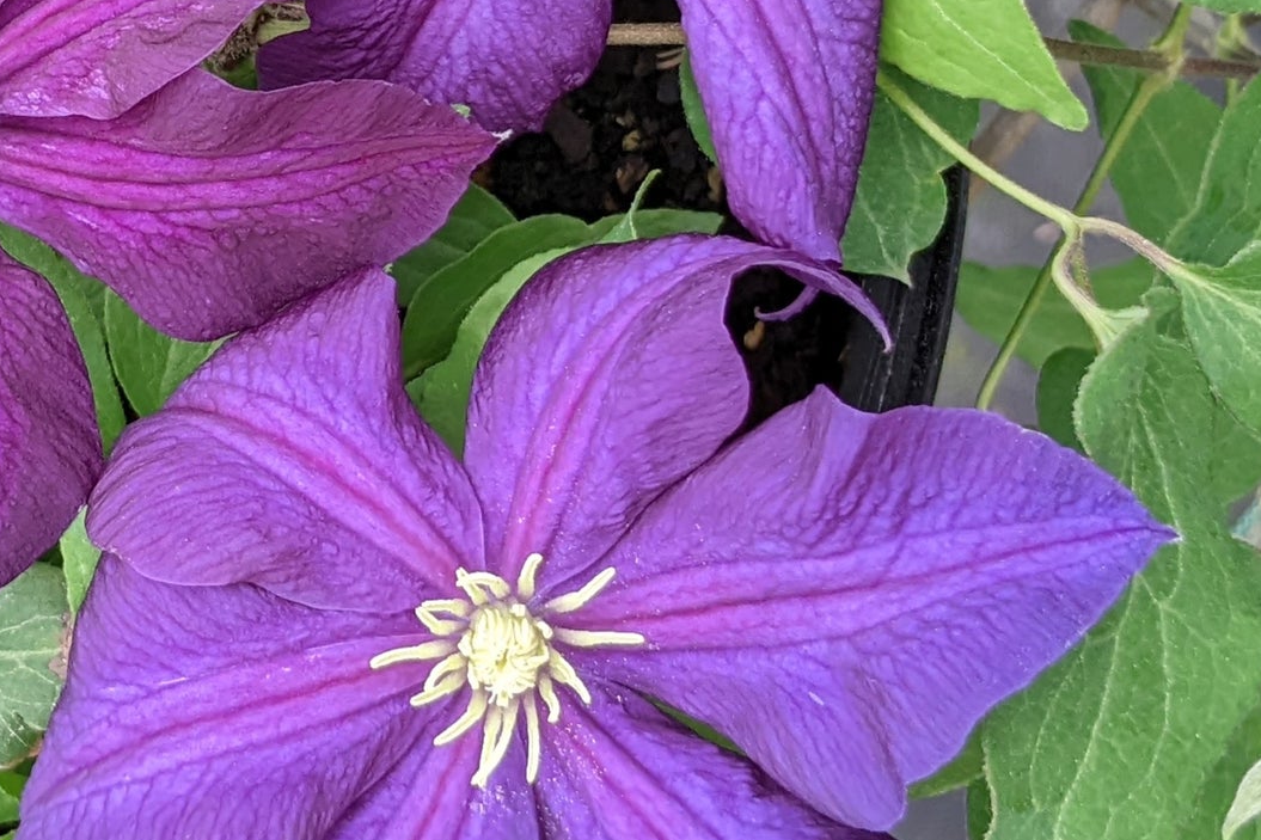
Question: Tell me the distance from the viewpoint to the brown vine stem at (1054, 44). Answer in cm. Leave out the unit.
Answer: 29.8

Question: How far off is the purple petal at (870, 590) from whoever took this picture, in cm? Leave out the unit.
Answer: 24.0

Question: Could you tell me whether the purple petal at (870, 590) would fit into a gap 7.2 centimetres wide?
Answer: Yes

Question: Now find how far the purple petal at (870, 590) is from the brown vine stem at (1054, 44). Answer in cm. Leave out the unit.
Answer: 8.4

